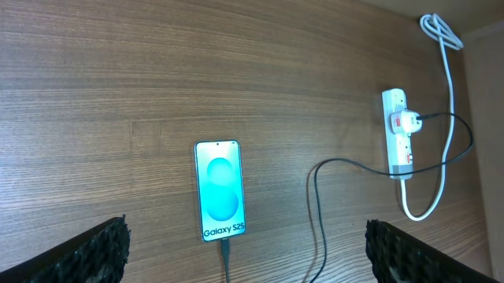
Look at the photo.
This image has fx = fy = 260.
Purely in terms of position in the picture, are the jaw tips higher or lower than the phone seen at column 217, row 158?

In the picture, the jaw tips appear lower than the phone seen at column 217, row 158.

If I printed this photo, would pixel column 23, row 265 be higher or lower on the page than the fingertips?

Pixel column 23, row 265 is lower in the photo.

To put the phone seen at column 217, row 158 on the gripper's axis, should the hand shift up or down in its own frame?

To aim directly at the phone seen at column 217, row 158, the end effector must shift, in its own frame, down.

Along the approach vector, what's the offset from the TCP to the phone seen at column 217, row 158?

For the fingertips to be even with the phone, the arm must advance 26.5 cm.

